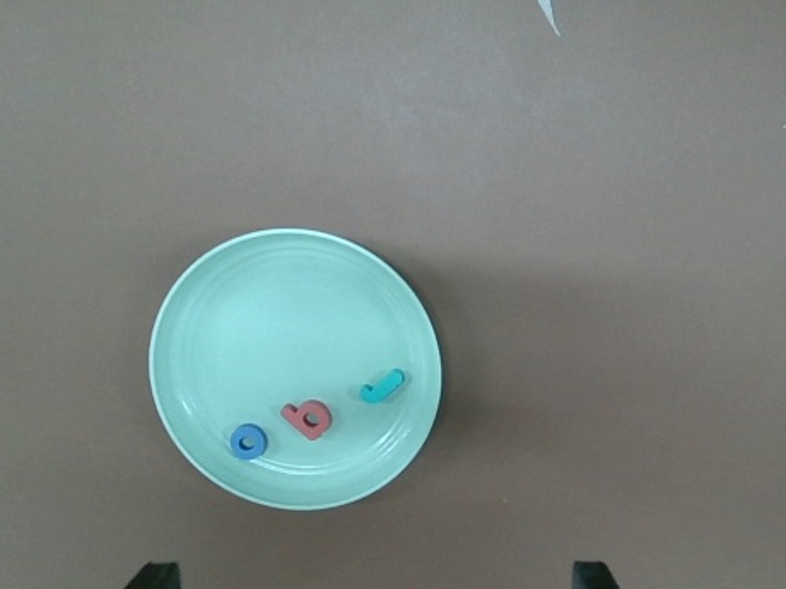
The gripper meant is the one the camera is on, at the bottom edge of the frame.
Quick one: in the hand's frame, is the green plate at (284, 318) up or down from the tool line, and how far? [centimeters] up by 4.2 centimetres
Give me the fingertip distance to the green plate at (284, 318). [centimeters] 31.4 centimetres
